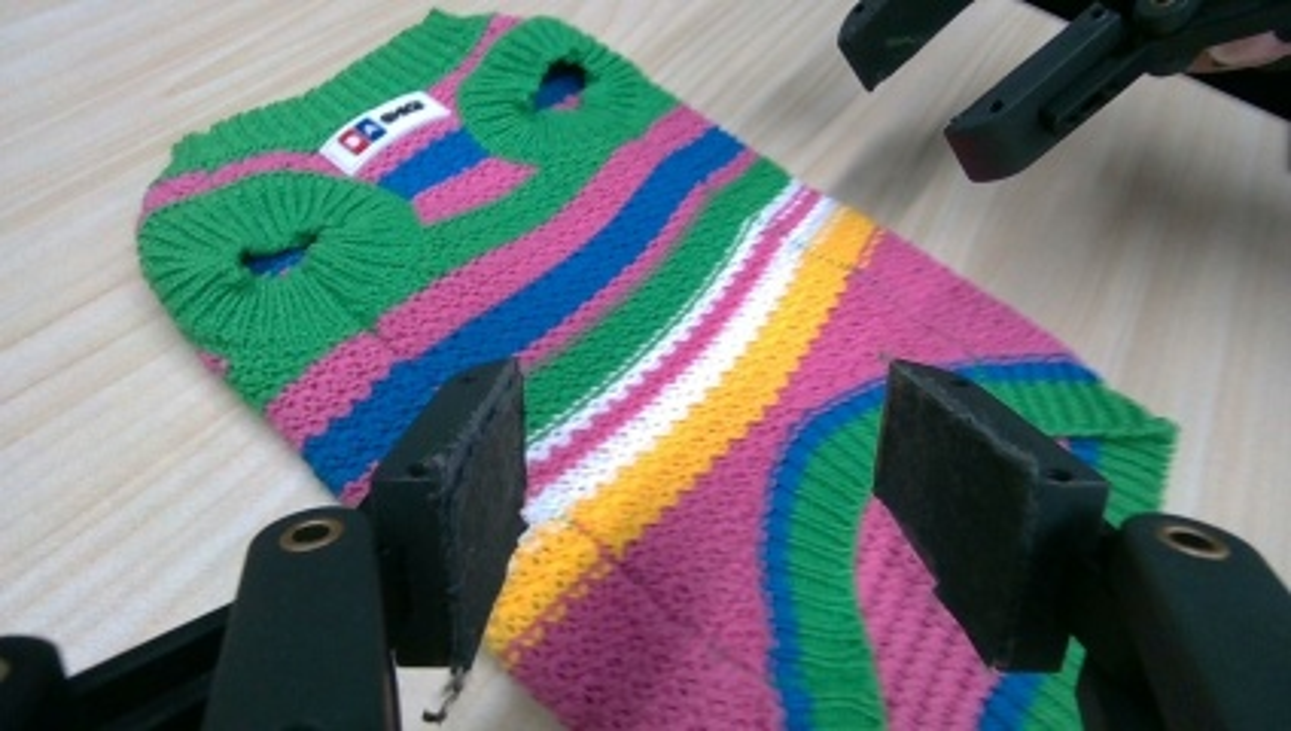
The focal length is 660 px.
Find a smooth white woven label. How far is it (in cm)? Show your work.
Pixel: (385, 129)
Edges: (332, 160), (430, 98)
Size in pixels = √((430 − 332)² + (160 − 98)²) = 116 px
True size ≈ 3.6 cm
Distance from the camera = focal length × true size / size in pixels = 660 × 3.6 / 116 = 20.5 cm
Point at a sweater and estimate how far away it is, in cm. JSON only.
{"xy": [656, 379], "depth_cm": 16.4}
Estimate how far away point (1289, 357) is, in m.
0.212
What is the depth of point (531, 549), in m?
0.137
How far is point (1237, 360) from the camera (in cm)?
20.8
